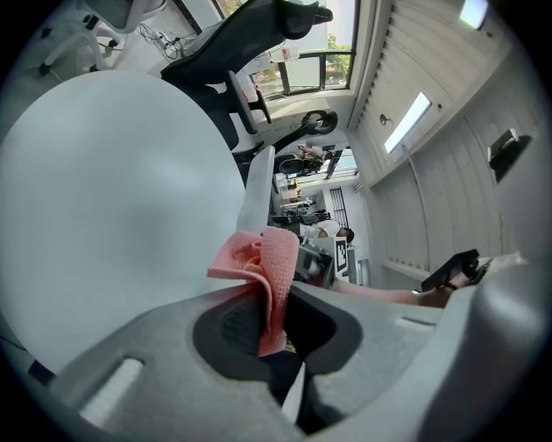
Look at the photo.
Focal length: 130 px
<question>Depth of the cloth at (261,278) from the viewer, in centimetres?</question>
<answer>Approx. 9.2 cm</answer>
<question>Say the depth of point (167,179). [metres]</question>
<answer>Approx. 0.154 m</answer>
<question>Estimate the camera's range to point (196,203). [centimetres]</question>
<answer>Approx. 21.0 cm</answer>
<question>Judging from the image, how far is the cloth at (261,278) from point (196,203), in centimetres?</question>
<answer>Approx. 18.8 cm</answer>
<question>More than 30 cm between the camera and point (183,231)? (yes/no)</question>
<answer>No</answer>
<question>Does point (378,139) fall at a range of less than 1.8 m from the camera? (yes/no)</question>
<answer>No</answer>
